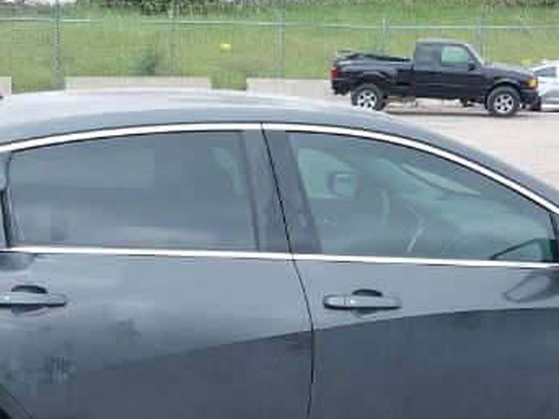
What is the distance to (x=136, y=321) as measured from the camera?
3.56 m

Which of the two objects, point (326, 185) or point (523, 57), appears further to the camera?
point (523, 57)

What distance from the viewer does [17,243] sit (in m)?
3.61

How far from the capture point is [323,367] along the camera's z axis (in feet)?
12.2

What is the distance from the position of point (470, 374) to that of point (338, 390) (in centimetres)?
46

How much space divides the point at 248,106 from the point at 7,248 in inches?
39.2

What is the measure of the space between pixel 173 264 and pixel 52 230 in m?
0.39

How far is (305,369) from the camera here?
3703 millimetres

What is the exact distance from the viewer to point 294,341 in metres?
3.68

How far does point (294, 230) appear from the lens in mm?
3845

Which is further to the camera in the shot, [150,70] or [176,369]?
[150,70]

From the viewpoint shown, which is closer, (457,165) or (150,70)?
(457,165)

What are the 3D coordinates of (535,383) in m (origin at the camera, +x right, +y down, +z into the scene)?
(0.85, 0.58, 3.97)

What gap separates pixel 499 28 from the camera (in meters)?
35.5

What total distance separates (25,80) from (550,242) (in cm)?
2655

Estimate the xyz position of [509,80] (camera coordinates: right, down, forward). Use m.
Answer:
(4.95, -2.75, 26.48)

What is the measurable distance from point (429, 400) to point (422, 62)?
23.1 m

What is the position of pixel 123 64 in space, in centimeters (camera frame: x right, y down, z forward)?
(-400, -367, 3068)

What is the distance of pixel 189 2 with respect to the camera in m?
47.9

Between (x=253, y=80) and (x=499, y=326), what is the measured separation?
86.9ft

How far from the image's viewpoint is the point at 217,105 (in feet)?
13.5

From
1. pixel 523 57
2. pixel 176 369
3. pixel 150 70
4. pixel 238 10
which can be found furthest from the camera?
pixel 238 10

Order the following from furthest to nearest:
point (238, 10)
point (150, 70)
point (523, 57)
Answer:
1. point (238, 10)
2. point (523, 57)
3. point (150, 70)
